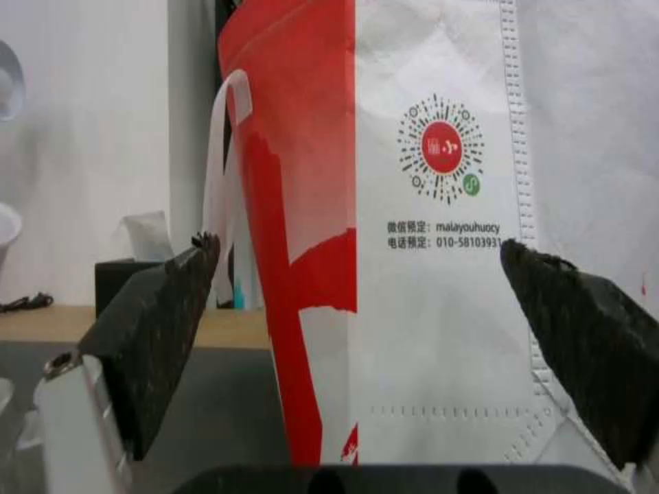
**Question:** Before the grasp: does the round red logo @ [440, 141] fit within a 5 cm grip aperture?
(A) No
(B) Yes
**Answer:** B

